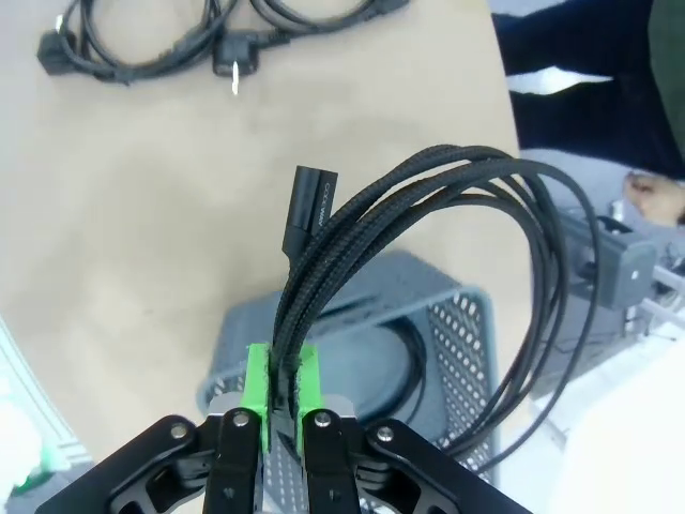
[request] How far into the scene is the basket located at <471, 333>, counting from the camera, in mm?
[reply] Roughly 313 mm.
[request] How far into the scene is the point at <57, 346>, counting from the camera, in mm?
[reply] Roughly 335 mm.
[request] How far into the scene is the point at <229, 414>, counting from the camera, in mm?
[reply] Roughly 97 mm.
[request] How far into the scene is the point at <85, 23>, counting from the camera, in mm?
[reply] Roughly 235 mm.
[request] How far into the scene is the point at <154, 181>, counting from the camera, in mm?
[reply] Roughly 310 mm.
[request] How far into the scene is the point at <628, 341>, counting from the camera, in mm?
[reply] Roughly 1753 mm.
